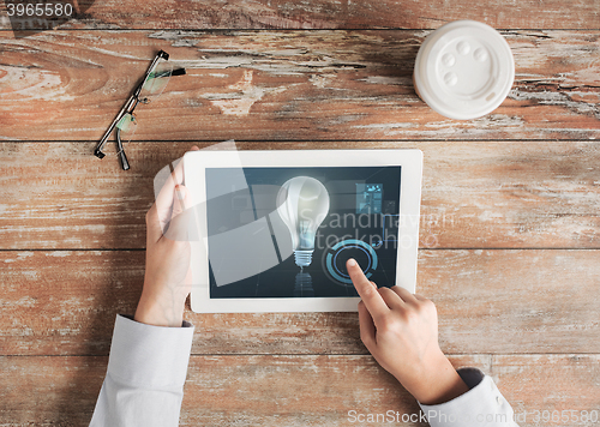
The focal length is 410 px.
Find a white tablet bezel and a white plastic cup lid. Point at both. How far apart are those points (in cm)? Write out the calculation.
White tablet bezel: at (299, 158), depth ≈ 41.3 cm
White plastic cup lid: at (463, 70), depth ≈ 38.4 cm
Difference in the image plane ≈ 17.1 cm
Depth difference = 41.3 - 38.4 = 2.9 cm
Straight-line distance = sqrt(difference in the image plane^2 + depth difference^2) = sqrt(17.1^2 + 2.9^2) = 17.3 cm
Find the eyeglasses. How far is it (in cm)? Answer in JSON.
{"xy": [138, 96], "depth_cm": 42.2}
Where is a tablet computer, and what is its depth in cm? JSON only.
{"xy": [299, 227], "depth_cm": 42.6}
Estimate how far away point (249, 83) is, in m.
0.425
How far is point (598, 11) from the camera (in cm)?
42.1
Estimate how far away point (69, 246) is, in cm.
44.2
